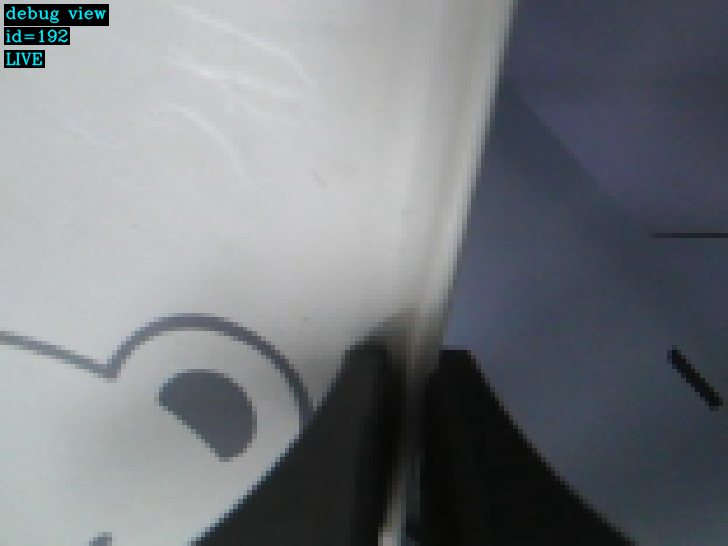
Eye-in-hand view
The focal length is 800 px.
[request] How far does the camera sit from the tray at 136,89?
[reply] 4.6 in.
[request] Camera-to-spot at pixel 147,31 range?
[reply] 4.5 in.
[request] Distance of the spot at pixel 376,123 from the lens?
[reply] 4.5 in.
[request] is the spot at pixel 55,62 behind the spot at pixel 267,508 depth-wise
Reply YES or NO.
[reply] YES.
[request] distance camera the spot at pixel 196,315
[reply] 5.2 in.
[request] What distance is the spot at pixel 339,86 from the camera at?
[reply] 4.5 in.
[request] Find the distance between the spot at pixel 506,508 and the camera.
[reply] 3.1 in.
